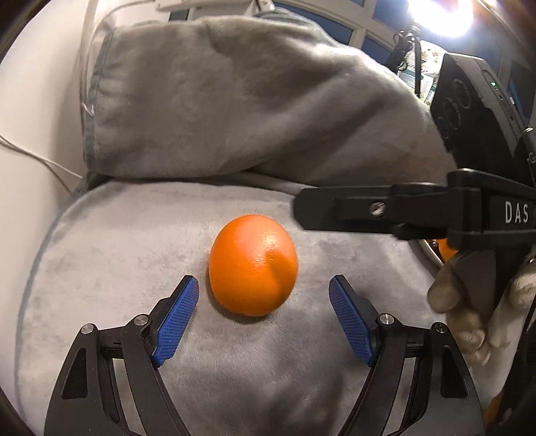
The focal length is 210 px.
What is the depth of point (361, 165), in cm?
25.7
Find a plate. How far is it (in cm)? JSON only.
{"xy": [427, 253], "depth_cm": 23.8}
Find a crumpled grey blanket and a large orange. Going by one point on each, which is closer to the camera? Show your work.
Crumpled grey blanket: at (251, 107), depth ≈ 18.5 cm
Large orange: at (253, 264), depth ≈ 11.9 cm
Comparison: 11.9 < 18.5
Closer: large orange
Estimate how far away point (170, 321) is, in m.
0.078
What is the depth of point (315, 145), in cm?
23.4
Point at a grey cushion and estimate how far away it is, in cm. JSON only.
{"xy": [117, 254], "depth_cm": 14.4}
